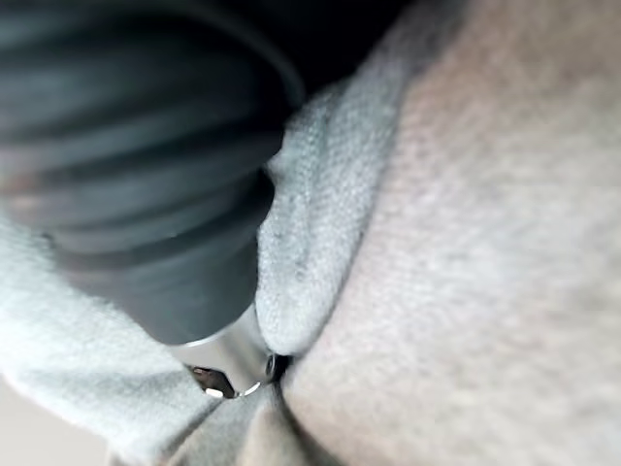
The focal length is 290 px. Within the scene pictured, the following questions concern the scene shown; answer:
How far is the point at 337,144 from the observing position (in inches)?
1.75

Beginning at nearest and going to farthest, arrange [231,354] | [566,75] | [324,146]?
[566,75] < [324,146] < [231,354]

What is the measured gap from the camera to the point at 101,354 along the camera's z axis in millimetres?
65

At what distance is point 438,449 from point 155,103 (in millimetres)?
57

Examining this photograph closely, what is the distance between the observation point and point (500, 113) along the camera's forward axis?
0.096 ft

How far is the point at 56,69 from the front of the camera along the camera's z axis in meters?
0.028

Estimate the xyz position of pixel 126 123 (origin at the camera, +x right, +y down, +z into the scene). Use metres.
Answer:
(-0.022, -0.015, 0.036)

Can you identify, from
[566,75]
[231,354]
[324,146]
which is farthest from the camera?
[231,354]

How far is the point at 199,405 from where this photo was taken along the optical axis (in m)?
0.084

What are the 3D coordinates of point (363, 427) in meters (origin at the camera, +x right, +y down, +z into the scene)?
(0.014, 0.041, 0.066)

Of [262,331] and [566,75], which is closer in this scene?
[566,75]

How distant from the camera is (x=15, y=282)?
0.061 m

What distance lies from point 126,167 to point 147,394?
67 millimetres

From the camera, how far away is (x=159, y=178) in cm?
4.5

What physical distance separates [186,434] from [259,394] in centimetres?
2.6

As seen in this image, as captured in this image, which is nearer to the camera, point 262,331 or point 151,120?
point 151,120

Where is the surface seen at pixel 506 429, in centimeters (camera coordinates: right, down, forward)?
(2.2, 2.0, 3.1)

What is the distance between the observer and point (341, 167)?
45 mm

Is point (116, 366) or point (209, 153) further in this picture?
point (116, 366)

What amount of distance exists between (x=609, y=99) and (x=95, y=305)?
81mm

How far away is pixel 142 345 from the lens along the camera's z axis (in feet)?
0.225

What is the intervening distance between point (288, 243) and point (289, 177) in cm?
1.2
